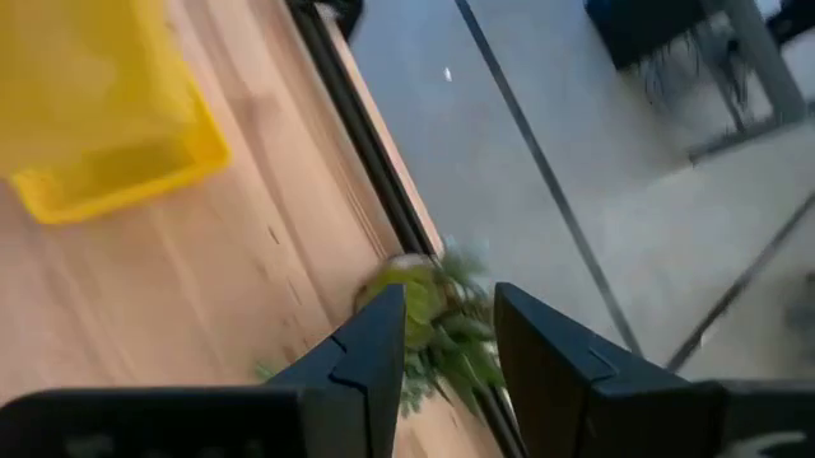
- Given the gripper's current pointing direction, how far ahead of the fingertips is the small green plant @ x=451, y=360?
A: 15.1cm B: 29.6cm
- A: 15.1cm
- As viewed from the wrist camera, by how much is the small green plant above or below the gripper's line?
A: down: 13.8cm B: up: 13.8cm
- A: down: 13.8cm
- Sideways, where's the yellow basket @ x=71, y=191 compared to the fingertips?
A: left: 25.5cm B: right: 25.5cm
- A: left: 25.5cm
- Suppose you drive the end effector forward by 40cm. Would you still come up short of the yellow basket @ x=71, y=191?
A: No B: Yes
- A: No
